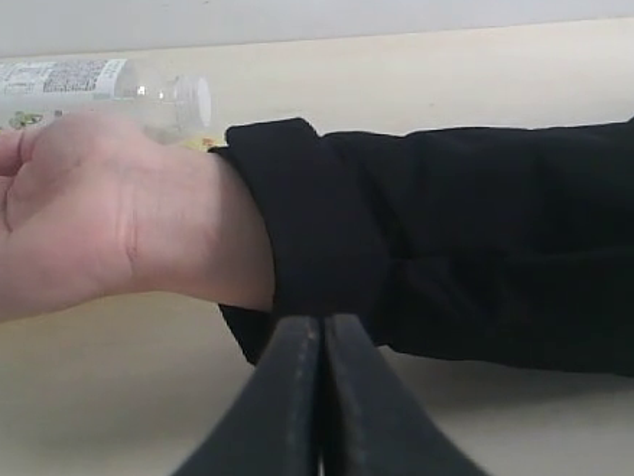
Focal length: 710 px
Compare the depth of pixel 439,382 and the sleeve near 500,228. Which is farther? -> Pixel 439,382
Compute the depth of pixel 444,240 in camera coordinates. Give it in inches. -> 11 in
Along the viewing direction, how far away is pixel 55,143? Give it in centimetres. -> 28 cm
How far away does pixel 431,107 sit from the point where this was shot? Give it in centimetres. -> 55 cm
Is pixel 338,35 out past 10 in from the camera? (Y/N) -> Y
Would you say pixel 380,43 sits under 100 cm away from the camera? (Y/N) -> Y
